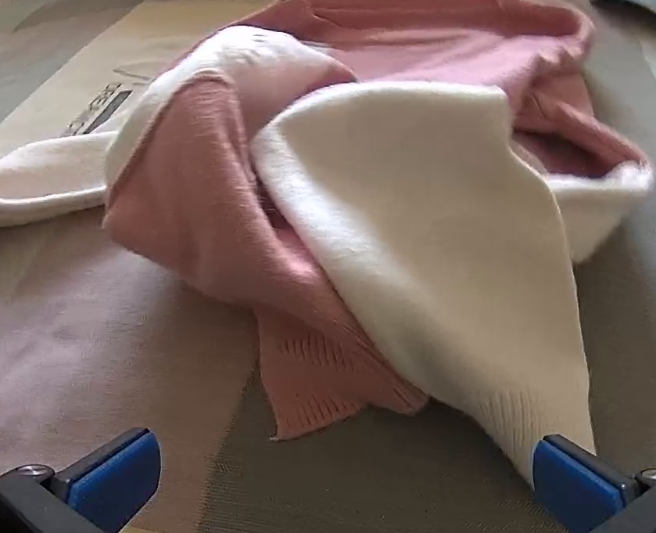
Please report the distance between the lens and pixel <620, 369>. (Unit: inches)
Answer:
9.0 inches.
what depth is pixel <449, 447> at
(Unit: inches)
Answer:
8.6 inches.
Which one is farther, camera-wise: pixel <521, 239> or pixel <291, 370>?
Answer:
Pixel <291, 370>.
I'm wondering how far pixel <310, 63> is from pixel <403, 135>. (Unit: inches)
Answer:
3.5 inches.
